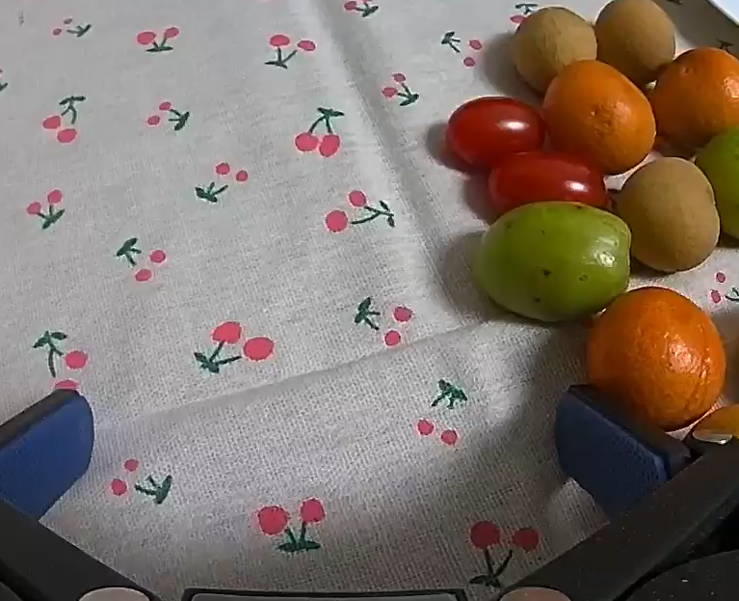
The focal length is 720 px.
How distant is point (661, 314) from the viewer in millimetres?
144

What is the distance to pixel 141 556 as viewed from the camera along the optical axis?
0.456ft

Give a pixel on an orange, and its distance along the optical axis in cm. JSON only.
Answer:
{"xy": [655, 356], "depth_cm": 13.9}

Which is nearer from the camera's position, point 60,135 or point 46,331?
point 46,331

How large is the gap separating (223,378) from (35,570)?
0.306 ft

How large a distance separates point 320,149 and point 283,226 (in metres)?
0.027

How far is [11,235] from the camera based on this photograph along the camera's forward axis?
0.175 meters

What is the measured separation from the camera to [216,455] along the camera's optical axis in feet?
0.496

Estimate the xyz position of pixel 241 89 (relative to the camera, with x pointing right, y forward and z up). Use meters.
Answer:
(-0.038, 0.204, 0.062)

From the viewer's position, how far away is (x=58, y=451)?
126 millimetres

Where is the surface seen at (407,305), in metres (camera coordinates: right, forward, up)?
(0.009, 0.172, -0.001)

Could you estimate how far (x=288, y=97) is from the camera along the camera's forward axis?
20.3cm

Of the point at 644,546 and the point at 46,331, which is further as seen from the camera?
the point at 46,331

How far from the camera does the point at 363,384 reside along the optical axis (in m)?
0.161

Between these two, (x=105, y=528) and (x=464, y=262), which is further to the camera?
(x=464, y=262)

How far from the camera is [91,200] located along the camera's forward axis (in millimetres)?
182

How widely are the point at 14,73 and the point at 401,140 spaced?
0.127 metres
